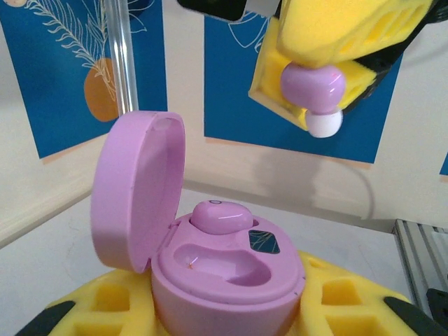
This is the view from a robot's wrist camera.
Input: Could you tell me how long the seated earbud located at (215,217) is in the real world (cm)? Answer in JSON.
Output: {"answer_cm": 2.0}
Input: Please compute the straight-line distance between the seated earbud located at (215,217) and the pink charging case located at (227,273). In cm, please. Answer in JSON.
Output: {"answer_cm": 1.9}
